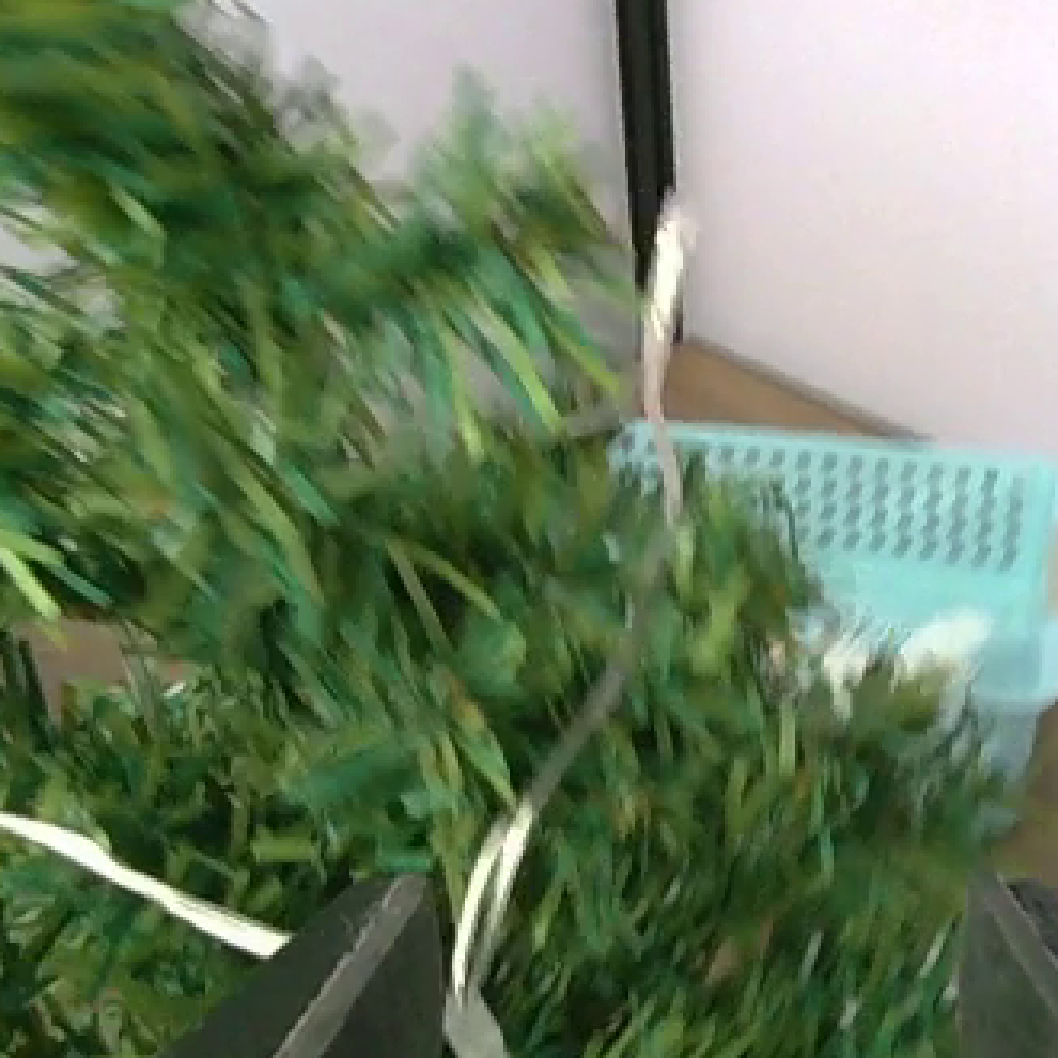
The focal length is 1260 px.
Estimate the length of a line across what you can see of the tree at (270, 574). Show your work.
True span ≈ 9.7 cm
Opposite edges: (66, 823), (583, 194)
Span in the image = √((583 − 66)² + (823 − 194)²) = 814 px
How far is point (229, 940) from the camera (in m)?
0.147
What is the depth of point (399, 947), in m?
0.088
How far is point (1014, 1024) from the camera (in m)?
0.084
